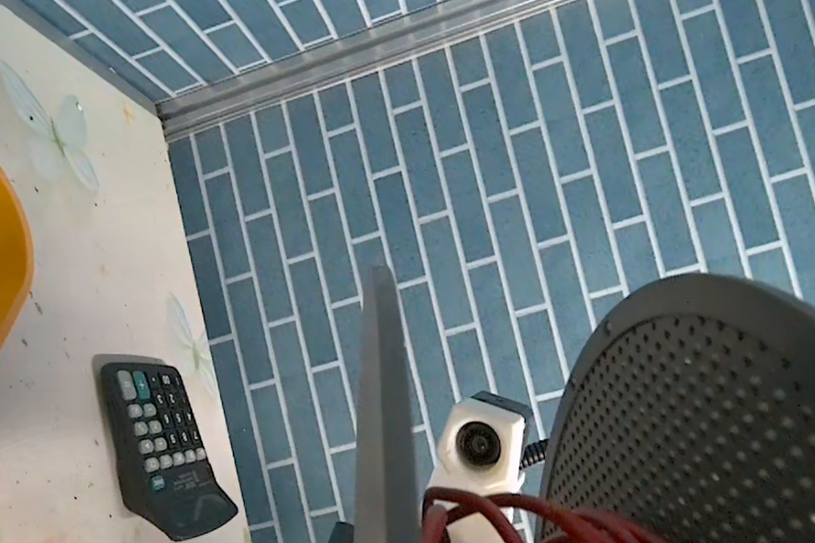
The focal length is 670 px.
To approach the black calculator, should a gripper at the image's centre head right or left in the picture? left
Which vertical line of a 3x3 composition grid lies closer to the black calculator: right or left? left
